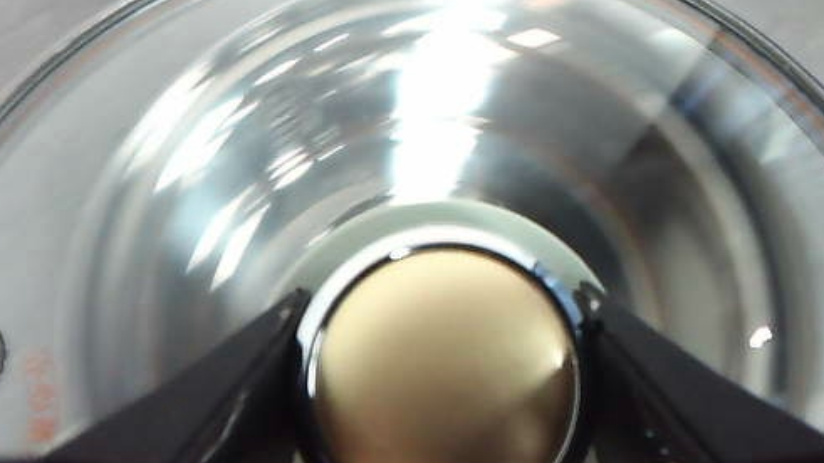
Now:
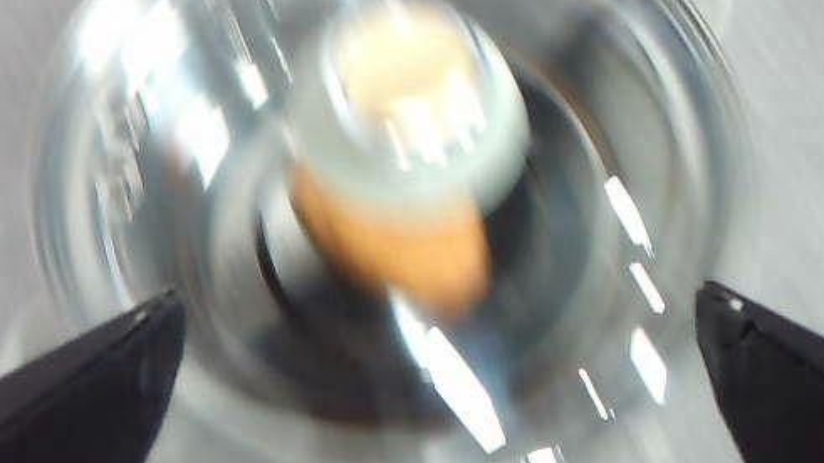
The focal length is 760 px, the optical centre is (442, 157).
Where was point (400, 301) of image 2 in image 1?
hidden
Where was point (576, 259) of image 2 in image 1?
hidden
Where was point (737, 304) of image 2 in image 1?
on the gripper
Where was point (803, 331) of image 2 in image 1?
on the gripper
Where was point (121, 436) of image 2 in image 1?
on the gripper
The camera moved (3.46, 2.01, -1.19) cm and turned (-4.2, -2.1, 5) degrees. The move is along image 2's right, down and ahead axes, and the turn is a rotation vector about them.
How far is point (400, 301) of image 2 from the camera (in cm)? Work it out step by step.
In image 1: hidden, so can't triangulate
Estimated depth ≈ 32.7 cm
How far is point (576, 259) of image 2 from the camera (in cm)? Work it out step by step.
In image 1: hidden, so can't triangulate
Estimated depth ≈ 35.8 cm
